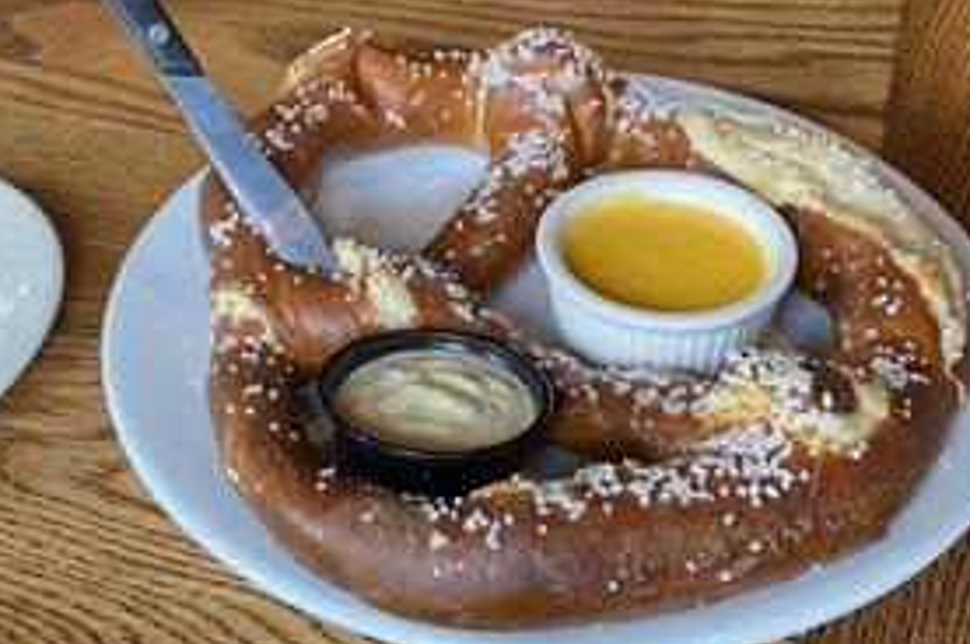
Operator: distance from the salted pretzel @ column 642, row 432 to the butter knife @ column 134, row 15?
Robot: around 22.0 cm
Operator: What's the 3D distance the black ramekin @ column 421, row 460 to the white ceramic ramekin @ column 663, row 327?
Robot: around 8.5 cm
Operator: How much farther than the butter knife @ column 134, row 15 is the point at column 933, row 117 from the camera?
Robot: around 11.0 cm
Operator: What is the Euclidean distance between the point at column 933, row 117 and the point at column 470, row 120?
Robot: around 18.9 cm
